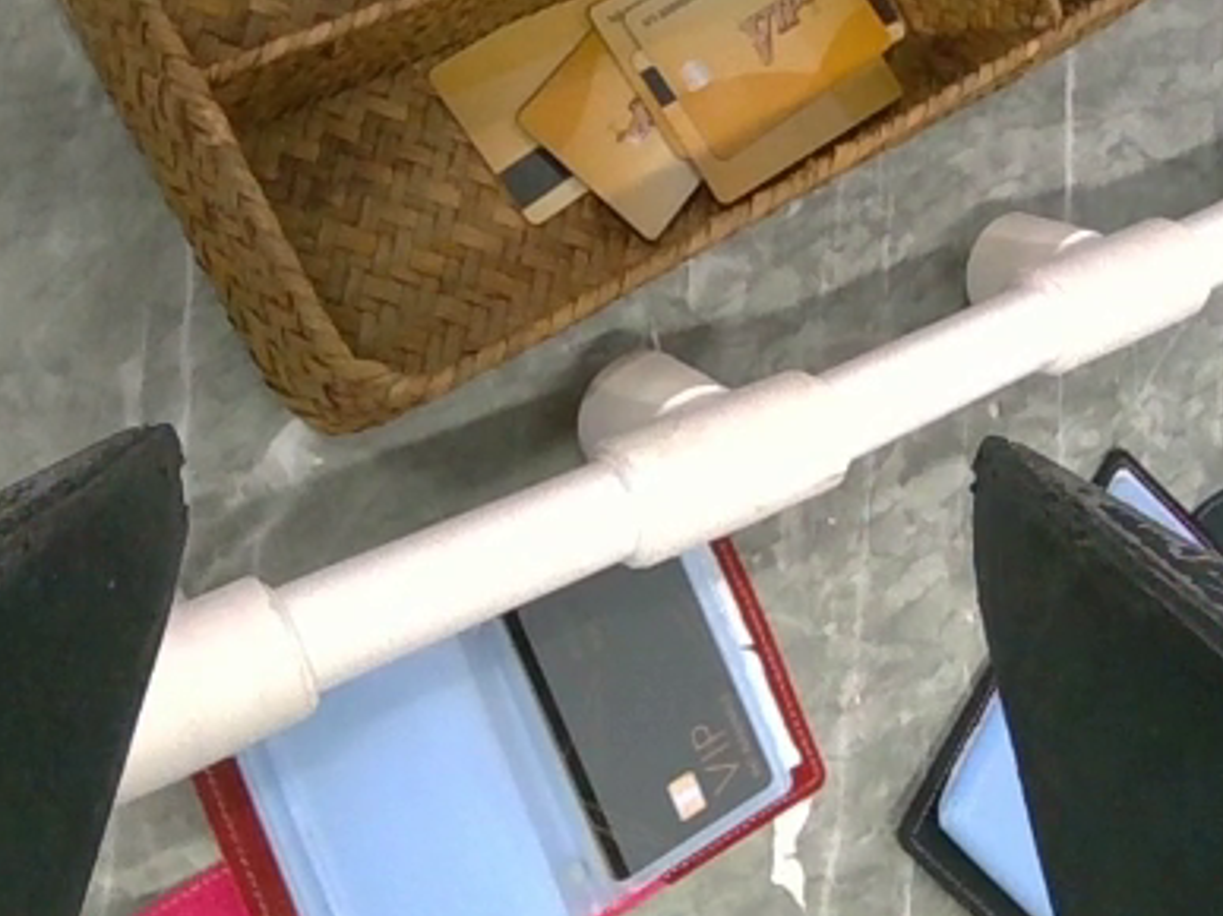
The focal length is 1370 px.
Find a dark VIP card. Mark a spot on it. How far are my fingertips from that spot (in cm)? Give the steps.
Where the fingertips would meet: pixel (572, 463), depth ≈ 14.9 cm
Dark VIP card: pixel (665, 750), depth ≈ 37.3 cm
Forward = object depth − fingertip depth = 37.3 − 14.9 = 22.4 cm
Right of the fingertips ≈ 1.6 cm
Down from the fingertips ≈ 10.5 cm
Straight-line distance = √(forward² + right² + down²) = √(22.4² + 1.6² + 10.5²) = 24.8 cm
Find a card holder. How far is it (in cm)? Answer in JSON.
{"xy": [412, 879], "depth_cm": 33.9}
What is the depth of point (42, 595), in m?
0.11
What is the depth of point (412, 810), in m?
0.34
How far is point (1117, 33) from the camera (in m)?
0.51
